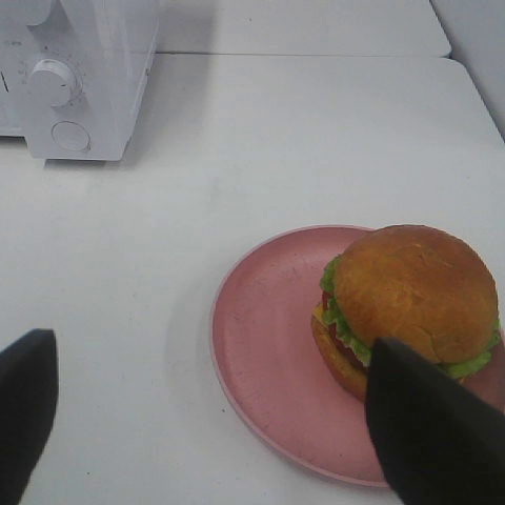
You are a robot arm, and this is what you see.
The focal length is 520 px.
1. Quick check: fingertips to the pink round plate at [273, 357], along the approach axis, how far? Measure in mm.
221 mm from the fingertips.
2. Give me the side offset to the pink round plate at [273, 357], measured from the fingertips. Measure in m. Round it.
Looks like 0.04 m right.
